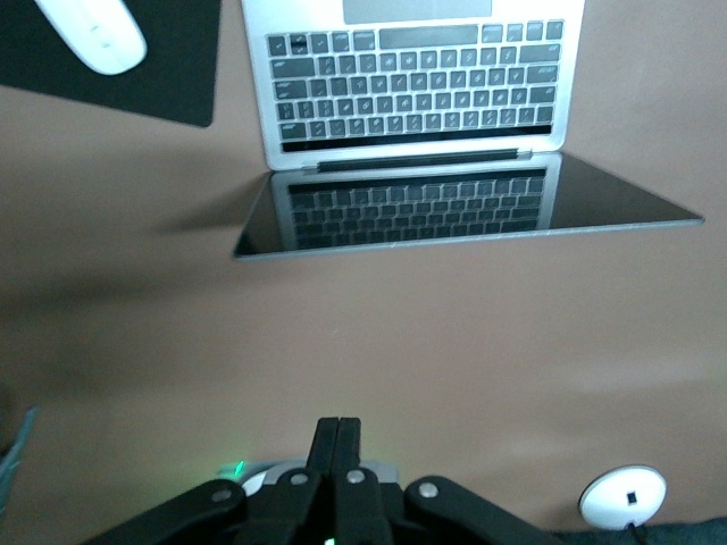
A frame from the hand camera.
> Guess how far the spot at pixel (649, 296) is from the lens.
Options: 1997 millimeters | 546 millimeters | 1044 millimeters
546 millimeters
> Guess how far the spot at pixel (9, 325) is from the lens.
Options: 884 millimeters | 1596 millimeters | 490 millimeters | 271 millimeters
490 millimeters
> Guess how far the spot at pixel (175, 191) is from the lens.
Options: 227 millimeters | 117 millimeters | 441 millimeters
441 millimeters
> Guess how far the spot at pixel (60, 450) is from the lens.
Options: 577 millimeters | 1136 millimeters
577 millimeters
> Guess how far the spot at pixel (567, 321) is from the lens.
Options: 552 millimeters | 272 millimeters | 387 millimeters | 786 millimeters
552 millimeters
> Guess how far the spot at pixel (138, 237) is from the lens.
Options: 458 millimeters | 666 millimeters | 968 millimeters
458 millimeters
